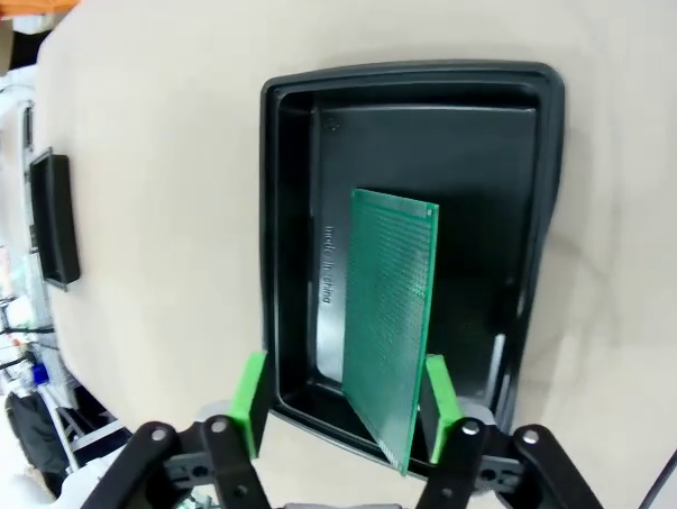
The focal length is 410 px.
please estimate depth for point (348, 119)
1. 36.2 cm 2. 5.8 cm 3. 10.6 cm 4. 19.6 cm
4. 19.6 cm
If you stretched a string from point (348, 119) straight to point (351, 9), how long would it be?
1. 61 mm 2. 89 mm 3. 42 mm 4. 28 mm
1. 61 mm
